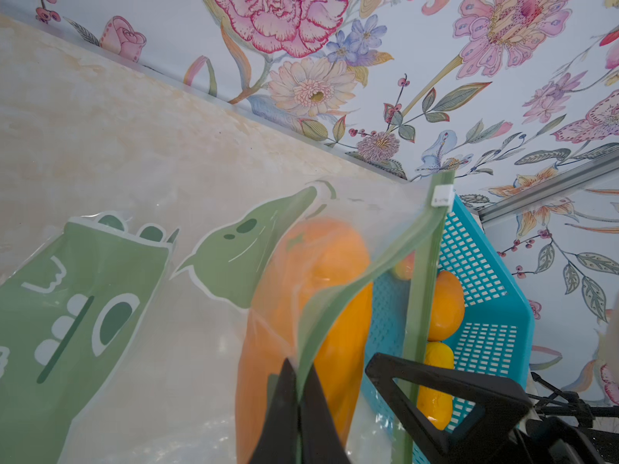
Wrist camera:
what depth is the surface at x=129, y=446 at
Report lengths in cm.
21.4cm.
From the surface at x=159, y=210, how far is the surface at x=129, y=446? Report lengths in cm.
20.8cm.
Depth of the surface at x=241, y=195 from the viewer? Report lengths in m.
0.358m.
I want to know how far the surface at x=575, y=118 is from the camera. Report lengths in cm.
50.2cm.
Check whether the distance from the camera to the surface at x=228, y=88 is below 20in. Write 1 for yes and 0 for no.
1
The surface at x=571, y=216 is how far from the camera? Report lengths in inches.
25.6in.
